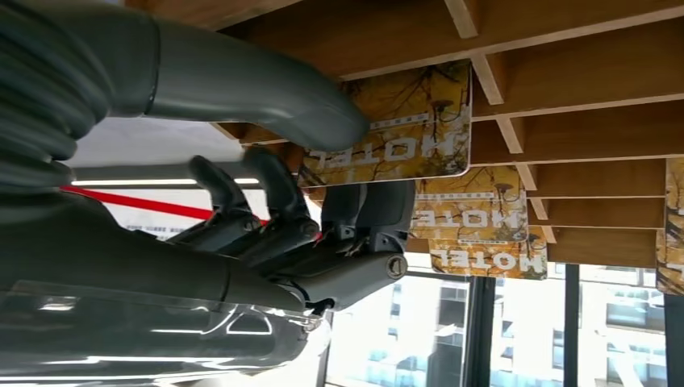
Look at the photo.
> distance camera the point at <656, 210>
127 mm
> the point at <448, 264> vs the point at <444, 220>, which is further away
the point at <448, 264>
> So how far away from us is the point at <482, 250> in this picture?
169 mm
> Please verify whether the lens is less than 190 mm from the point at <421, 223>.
yes
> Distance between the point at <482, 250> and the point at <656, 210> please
66 mm
